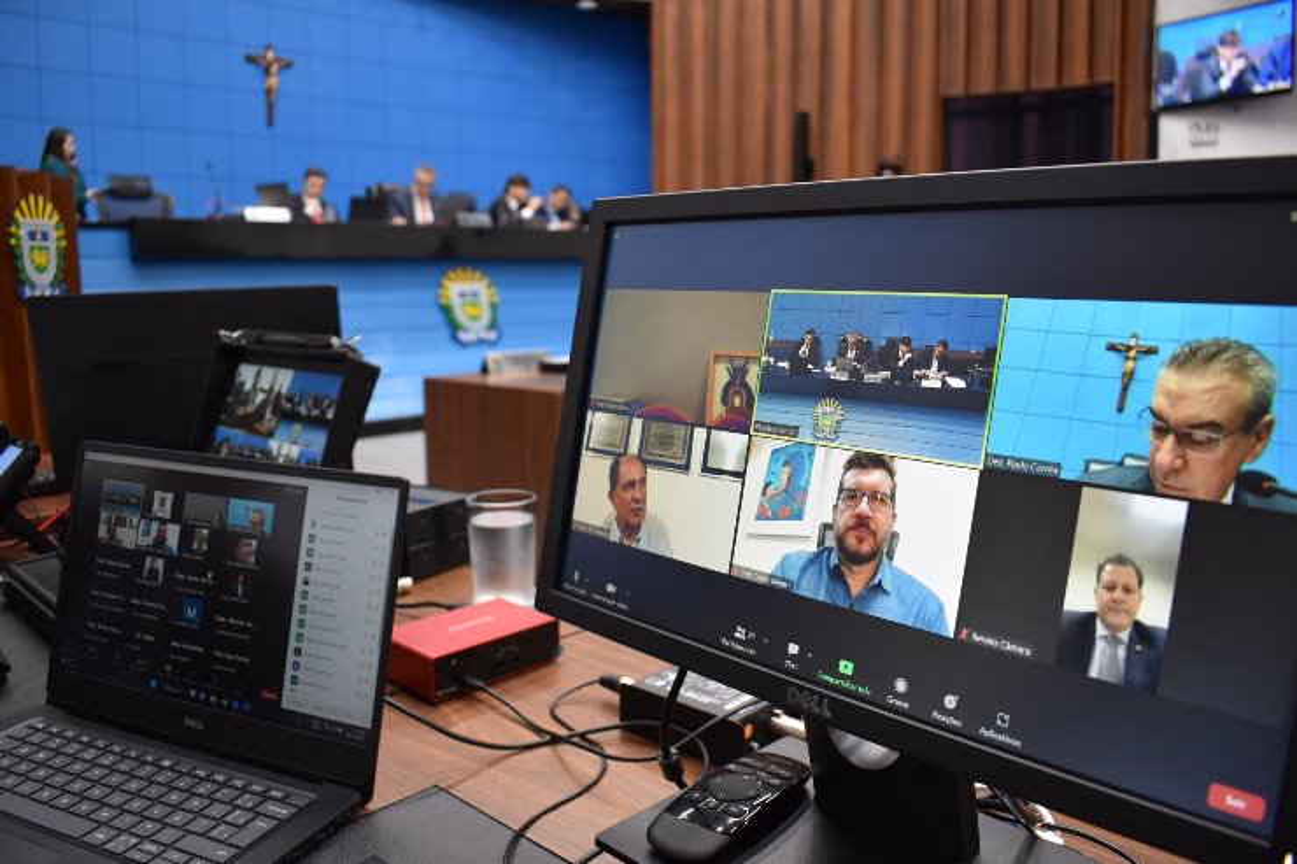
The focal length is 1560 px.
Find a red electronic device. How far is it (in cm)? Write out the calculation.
Location: (470, 647)
Edges: (388, 665), (558, 628)
Span in the image = sqrt((558 - 388)**2 + (665 - 628)**2) = 174 px
Actual span ~ 19.9 cm
Depth = focal length * actual span / span in the image = 1560 * 19.9 / 174 = 178.4 cm
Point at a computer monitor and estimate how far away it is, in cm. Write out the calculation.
Location: (149, 356)
Edges: (41, 398), (335, 290)
Span in the image = sqrt((335 - 41)**2 + (398 - 290)**2) = 313 px
Actual span ~ 44.4 cm
Depth = focal length * actual span / span in the image = 1560 * 44.4 / 313 = 221.3 cm
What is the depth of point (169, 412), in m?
2.23
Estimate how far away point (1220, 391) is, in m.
1.21
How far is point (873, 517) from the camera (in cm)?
133.9
